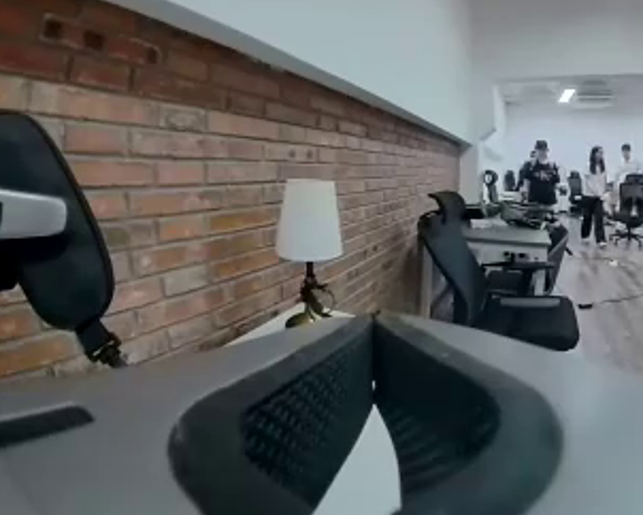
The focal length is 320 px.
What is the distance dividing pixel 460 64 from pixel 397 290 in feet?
5.891

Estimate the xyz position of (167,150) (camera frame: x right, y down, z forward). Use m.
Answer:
(-0.321, -0.201, 0.616)

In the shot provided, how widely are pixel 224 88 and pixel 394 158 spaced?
3.484 feet

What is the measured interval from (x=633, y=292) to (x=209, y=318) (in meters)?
3.393

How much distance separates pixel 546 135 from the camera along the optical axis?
355.0 centimetres

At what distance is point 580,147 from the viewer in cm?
333.4

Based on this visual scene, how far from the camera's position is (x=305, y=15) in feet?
2.094

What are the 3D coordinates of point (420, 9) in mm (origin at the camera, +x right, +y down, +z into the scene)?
(468, -1214, 1219)

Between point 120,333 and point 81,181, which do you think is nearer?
point 81,181

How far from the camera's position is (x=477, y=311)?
151.5 cm

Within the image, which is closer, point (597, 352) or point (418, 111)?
point (418, 111)

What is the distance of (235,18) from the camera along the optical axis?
19.65 inches

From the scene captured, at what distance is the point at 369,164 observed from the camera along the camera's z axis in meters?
1.325

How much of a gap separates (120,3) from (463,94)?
2453 mm

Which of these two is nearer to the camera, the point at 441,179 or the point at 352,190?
the point at 352,190

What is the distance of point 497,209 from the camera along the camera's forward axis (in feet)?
7.196

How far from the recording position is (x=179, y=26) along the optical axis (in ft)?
1.634

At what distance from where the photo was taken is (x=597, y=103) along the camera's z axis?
9.765 ft

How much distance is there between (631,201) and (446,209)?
400.3cm

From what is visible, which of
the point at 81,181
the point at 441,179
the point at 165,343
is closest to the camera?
the point at 81,181

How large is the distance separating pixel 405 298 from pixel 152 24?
5.949 feet

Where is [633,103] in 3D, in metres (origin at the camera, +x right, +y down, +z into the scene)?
(4.127, -1.755, 2.695)

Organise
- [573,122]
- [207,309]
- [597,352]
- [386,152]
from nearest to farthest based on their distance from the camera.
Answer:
[207,309]
[386,152]
[597,352]
[573,122]
